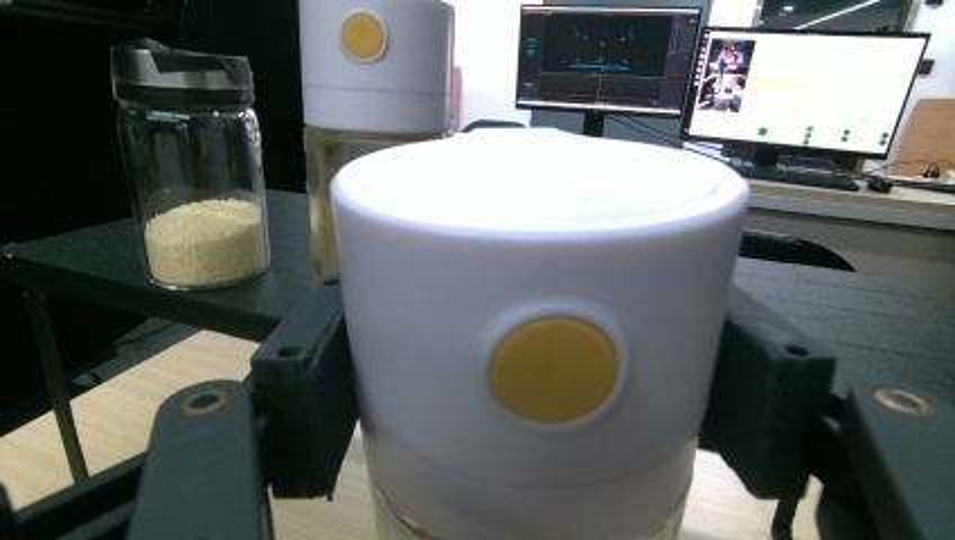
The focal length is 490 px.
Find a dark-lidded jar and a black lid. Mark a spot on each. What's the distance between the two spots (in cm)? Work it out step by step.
Dark-lidded jar: at (188, 122), depth: about 20.8 cm
Black lid: at (163, 75), depth: about 19.8 cm
Offset in the image plane: about 1.7 cm
Depth offset = 20.8 - 19.8 = 1.0 cm
Straight-line distance = sqrt(offset in the image plane^2 + depth offset^2) = sqrt(1.7^2 + 1.0^2) = 2.0 cm
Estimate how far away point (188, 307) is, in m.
0.229
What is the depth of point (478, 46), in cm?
443.7
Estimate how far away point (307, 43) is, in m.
0.174
